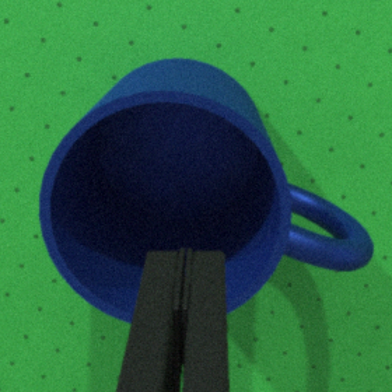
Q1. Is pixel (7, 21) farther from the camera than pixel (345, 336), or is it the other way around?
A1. pixel (345, 336)

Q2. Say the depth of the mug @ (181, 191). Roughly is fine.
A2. about 25 cm

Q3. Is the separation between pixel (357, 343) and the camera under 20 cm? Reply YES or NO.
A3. NO

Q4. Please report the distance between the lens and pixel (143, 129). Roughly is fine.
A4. about 24 cm

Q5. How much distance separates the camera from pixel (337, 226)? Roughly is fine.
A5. about 22 cm

